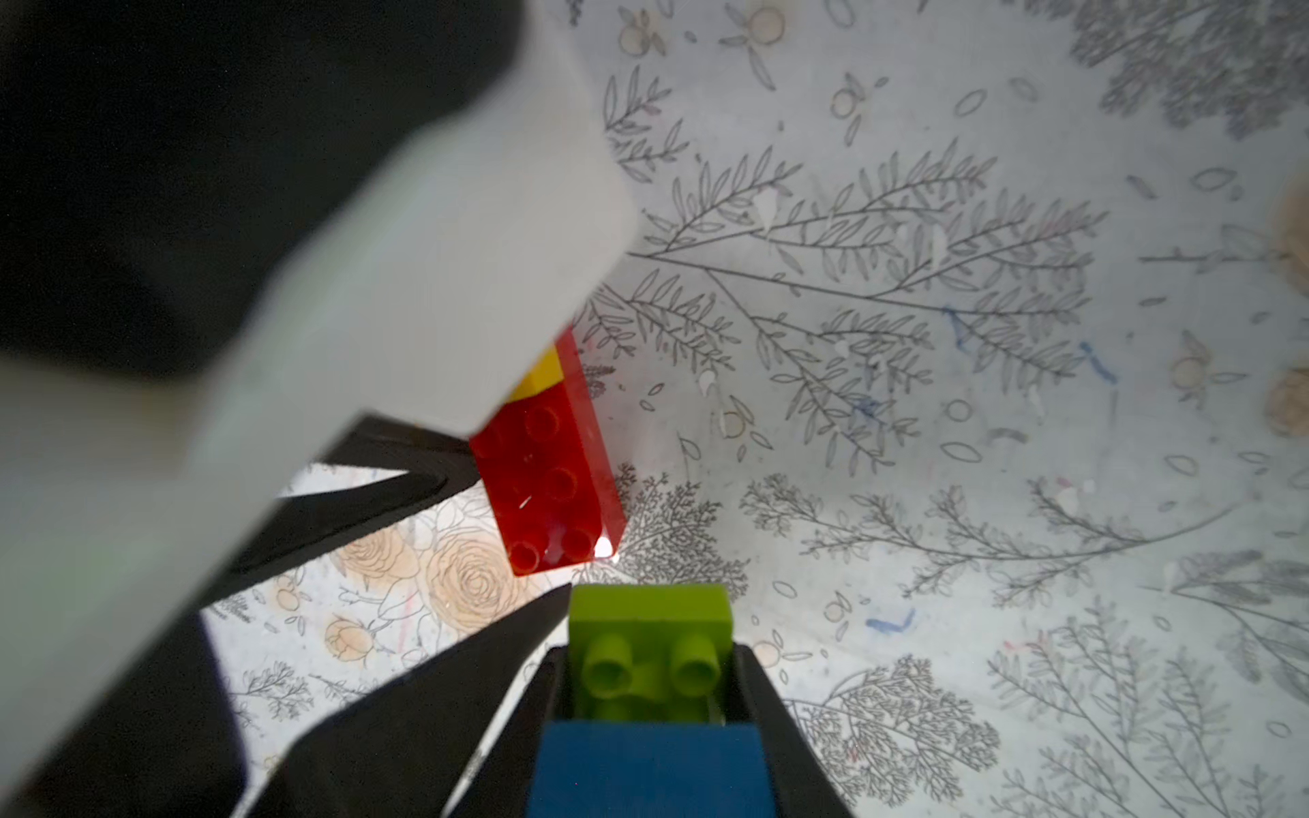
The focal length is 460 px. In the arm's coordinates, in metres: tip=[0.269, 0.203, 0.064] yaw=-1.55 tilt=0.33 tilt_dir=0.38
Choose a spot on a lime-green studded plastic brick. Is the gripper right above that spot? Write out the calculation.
Lime-green studded plastic brick: pixel (648, 634)
Spot straight below the gripper: (650, 670)
Error right in the picture ≈ 0.000 m
Error up in the picture ≈ 0.012 m
Picture right, in the arm's axes = (cos(yaw), sin(yaw)) = (cos(-1.55), sin(-1.55)) = (0.021, -1.000)
Picture up, in the arm's axes = (-sin(yaw), cos(yaw)) = (1.000, 0.021)
Move = error right · picture right + error up · picture up = 0.000 · (0.021, -1.000) + 0.012 · (1.000, 0.021) = (0.012, 0.000) m
Goal = tip + move = (0.269, 0.203) + (0.012, 0.000) = (0.281, 0.203) m
Length of the move = √(0.012² + 0.000²) = 0.012 m
Lined up (within 0.02 m)? 0.012 < 0.02, so yes
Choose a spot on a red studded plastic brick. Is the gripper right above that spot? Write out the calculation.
Red studded plastic brick: pixel (538, 450)
Spot straight below the gripper: (650, 670)
Error right in the picture ≈ -0.031 m
Error up in the picture ≈ 0.038 m
Picture right, in the arm's axes = (cos(yaw), sin(yaw)) = (cos(-1.55), sin(-1.55)) = (0.021, -1.000)
Picture up, in the arm's axes = (-sin(yaw), cos(yaw)) = (1.000, 0.021)
Move = error right · picture right + error up · picture up = -0.031 · (0.021, -1.000) + 0.038 · (1.000, 0.021) = (0.037, 0.032) m
Goal = tip + move = (0.269, 0.203) + (0.037, 0.032) = (0.306, 0.235) m
Length of the move = √(0.037² + 0.032²) = 0.049 m
Lined up (within 0.02 m)? 0.049 ≥ 0.02, so no
